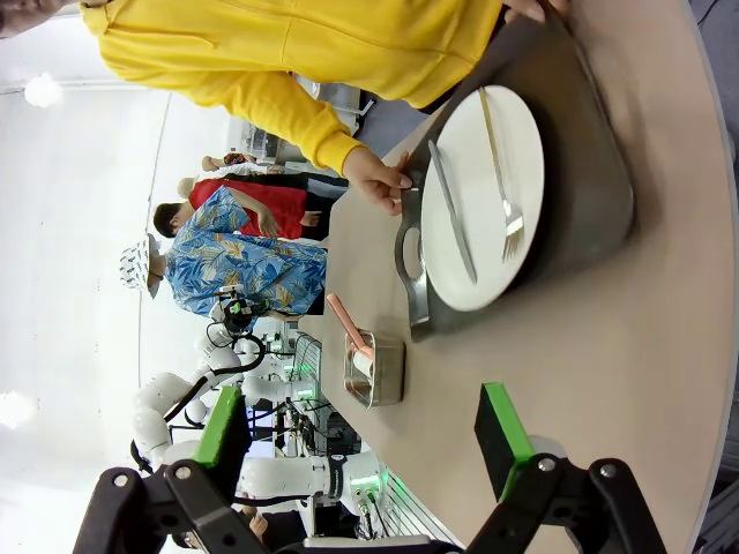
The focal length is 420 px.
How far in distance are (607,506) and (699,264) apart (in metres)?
0.22

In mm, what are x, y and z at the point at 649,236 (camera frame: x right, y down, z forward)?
(203, -34, 257)

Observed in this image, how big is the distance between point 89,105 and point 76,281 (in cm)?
212.6

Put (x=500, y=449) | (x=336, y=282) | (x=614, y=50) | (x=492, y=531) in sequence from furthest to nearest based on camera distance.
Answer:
(x=336, y=282)
(x=614, y=50)
(x=500, y=449)
(x=492, y=531)

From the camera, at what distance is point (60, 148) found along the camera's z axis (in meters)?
3.80

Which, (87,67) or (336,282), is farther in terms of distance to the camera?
(87,67)

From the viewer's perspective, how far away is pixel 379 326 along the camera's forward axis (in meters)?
0.80

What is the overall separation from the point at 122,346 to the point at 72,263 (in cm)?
114.0

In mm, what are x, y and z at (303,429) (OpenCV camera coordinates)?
(-417, 889, 2384)

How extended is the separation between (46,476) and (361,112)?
5704mm

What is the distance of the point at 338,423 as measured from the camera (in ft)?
7.37

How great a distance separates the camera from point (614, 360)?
0.924 feet

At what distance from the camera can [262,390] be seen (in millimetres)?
2116

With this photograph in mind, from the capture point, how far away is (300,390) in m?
2.21

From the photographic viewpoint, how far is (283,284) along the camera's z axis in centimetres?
180.0

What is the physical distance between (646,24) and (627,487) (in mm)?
344

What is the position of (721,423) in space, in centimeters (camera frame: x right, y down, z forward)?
(21.8, 8.8, 18.3)

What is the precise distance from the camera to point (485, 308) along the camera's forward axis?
0.47m

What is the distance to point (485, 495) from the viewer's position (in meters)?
0.42

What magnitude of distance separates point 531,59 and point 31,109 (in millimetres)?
5792

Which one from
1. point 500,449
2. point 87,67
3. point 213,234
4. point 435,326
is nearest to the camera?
point 500,449

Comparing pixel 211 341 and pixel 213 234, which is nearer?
pixel 211 341

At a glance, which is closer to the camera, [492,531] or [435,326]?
[492,531]
